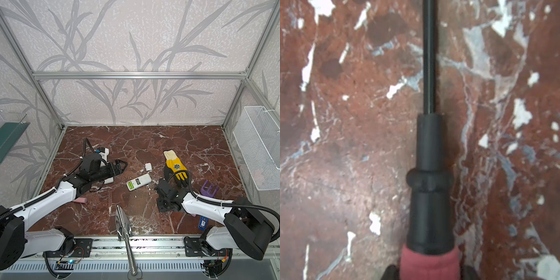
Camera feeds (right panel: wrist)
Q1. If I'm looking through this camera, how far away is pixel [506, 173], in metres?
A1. Pixel [506, 173] sits about 0.091 m away.

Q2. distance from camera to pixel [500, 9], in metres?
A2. Around 0.084 m.

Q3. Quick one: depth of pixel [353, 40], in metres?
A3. It's 0.094 m away.

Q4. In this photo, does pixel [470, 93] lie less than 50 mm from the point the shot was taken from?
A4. No

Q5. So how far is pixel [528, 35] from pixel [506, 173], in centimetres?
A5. roughly 4.6 cm

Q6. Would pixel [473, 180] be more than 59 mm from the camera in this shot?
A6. Yes

